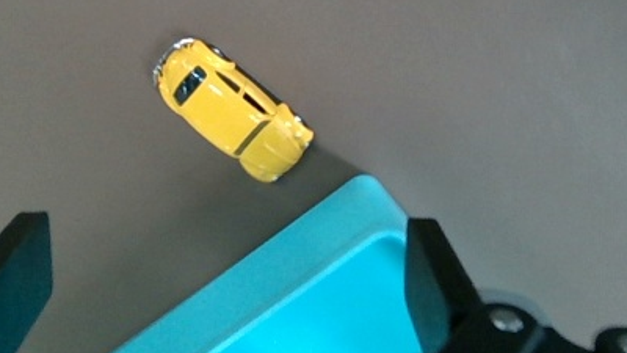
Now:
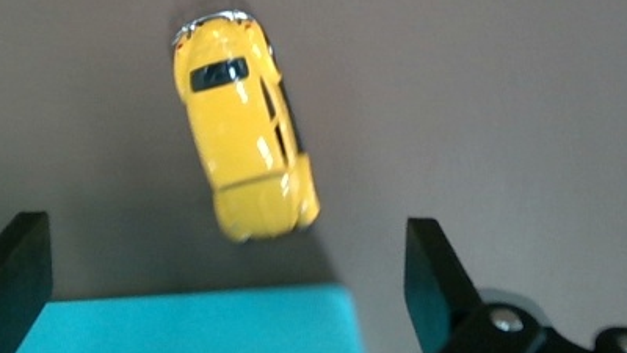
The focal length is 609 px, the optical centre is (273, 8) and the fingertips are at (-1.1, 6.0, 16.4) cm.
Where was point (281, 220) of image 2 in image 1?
[289, 151]
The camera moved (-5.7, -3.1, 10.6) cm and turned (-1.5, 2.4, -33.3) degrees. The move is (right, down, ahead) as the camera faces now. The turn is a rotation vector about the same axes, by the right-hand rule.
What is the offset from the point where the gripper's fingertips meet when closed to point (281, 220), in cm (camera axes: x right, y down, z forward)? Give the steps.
In image 1: (289, 151)
Lens distortion: small
Without the rotation = (289, 151) rotated by (1.5, -2.4, 33.3) degrees = (188, 114)
Disparity in y = 114 - 220 = -106 px
Pixels from centre = 114 - 8 = 106 px
Depth = (focal length * move down - pixels from centre * move ahead) / disparity = (609 * (-3.1) - 106 * 10.6) / (-106) = (-1887.9 - 1123.6) / (-106) = -3011.5 / (-106) = 28.4 cm
Right of the camera = (x - centre x) * depth / focal length = (281 - 273) * 28.4 / 609 = 0.4 cm
Down from the camera = (y - centre y) * depth / focal length = (220 - 8) * 28.4 / 609 = 9.9 cm
From the fingertips = (right, down, depth) - fingertips = (0.4, 9.9, 28.4) - (-1.1, 6.0, 16.4) = (1.5, 3.9, 12.0) cm
Between the fingers? no
